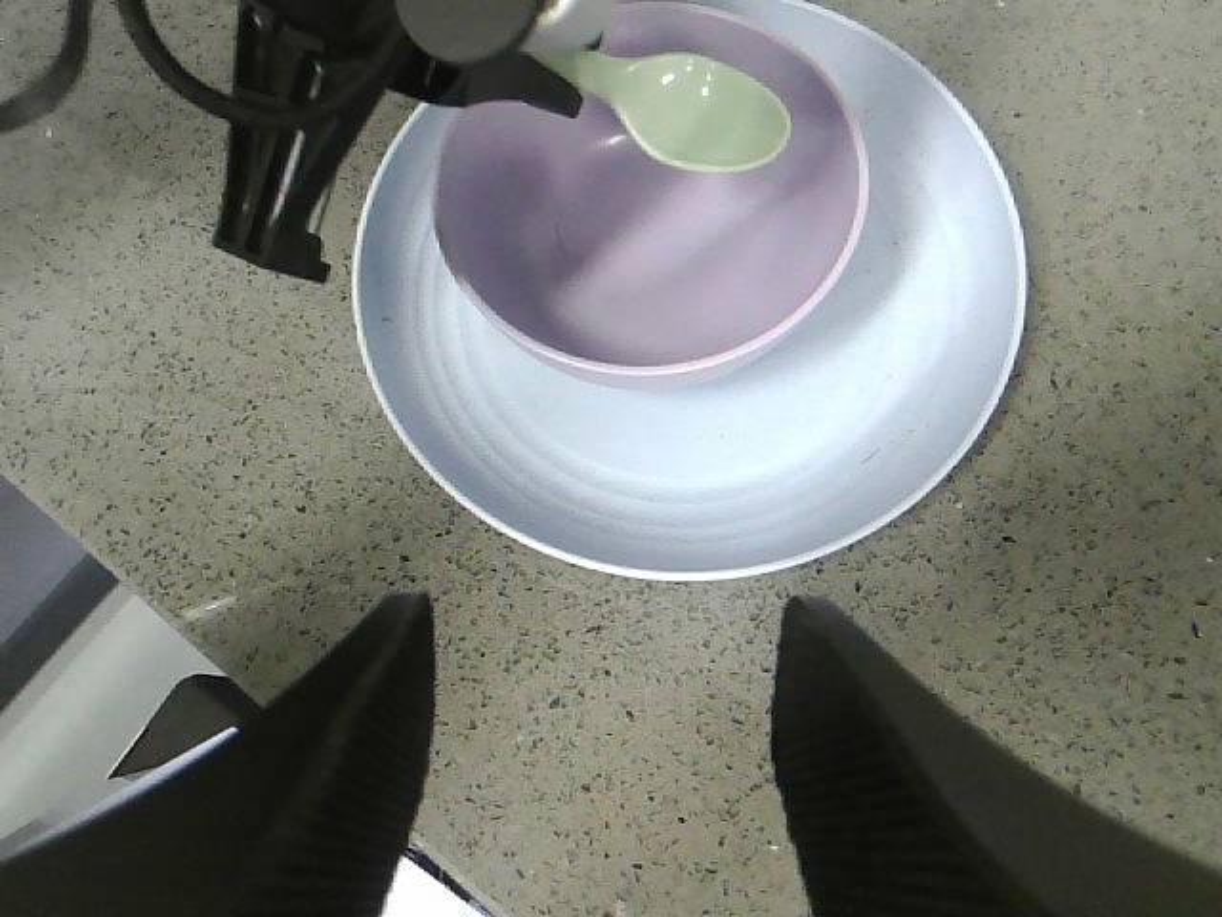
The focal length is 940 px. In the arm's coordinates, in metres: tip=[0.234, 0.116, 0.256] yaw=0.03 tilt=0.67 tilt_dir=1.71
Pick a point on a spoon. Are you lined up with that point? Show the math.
Spoon: pixel (701, 115)
Where the gripper would land if it went straight down: (646, 692)
Gap right in the picture ≈ 0.018 m
Gap up in the picture ≈ 0.165 m
Picture right, in the arm's axes = (cos(yaw), sin(yaw)) = (cos(0.03), sin(0.03)) = (1.000, 0.030)
Picture up, in the arm's axes = (-sin(yaw), cos(yaw)) = (-0.030, 1.000)
Move = gap right × picture right + gap up × picture up = 0.018 × (1.000, 0.030) + 0.165 × (-0.030, 1.000) = (0.013, 0.166) m
Goal = tip + move = (0.234, 0.116) + (0.013, 0.166) = (0.247, 0.282) m
Length of the move = √(0.013² + 0.166²) = 0.167 m
Lined up (within 0.02 m)? 0.167 ≥ 0.02, so no
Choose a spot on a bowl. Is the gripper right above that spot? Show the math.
Bowl: pixel (638, 272)
Where the gripper would land if it went straight down: (646, 692)
Gap right in the picture ≈ -0.003 m
Gap up in the picture ≈ 0.146 m
Picture right, in the arm's axes = (cos(yaw), sin(yaw)) = (cos(0.03), sin(0.03)) = (1.000, 0.030)
Picture up, in the arm's axes = (-sin(yaw), cos(yaw)) = (-0.030, 1.000)
Move = gap right × picture right + gap up × picture up = -0.003 × (1.000, 0.030) + 0.146 × (-0.030, 1.000) = (-0.007, 0.146) m
Goal = tip + move = (0.234, 0.116) + (-0.007, 0.146) = (0.227, 0.262) m
Length of the move = √((-0.007)² + 0.146²) = 0.146 m
Lined up (within 0.02 m)? 0.146 ≥ 0.02, so no
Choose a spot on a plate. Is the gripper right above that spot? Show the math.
Plate: pixel (760, 469)
Where the gripper would land if it went straight down: (646, 692)
Gap right in the picture ≈ 0.038 m
Gap up in the picture ≈ 0.073 m
Picture right, in the arm's axes = (cos(yaw), sin(yaw)) = (cos(0.03), sin(0.03)) = (1.000, 0.030)
Picture up, in the arm's axes = (-sin(yaw), cos(yaw)) = (-0.030, 1.000)
Move = gap right × picture right + gap up × picture up = 0.038 × (1.000, 0.030) + 0.073 × (-0.030, 1.000) = (0.036, 0.074) m
Goal = tip + move = (0.234, 0.116) + (0.036, 0.074) = (0.270, 0.190) m
Length of the move = √(0.036² + 0.074²) = 0.082 m
Lined up (within 0.02 m)? 0.082 ≥ 0.02, so no
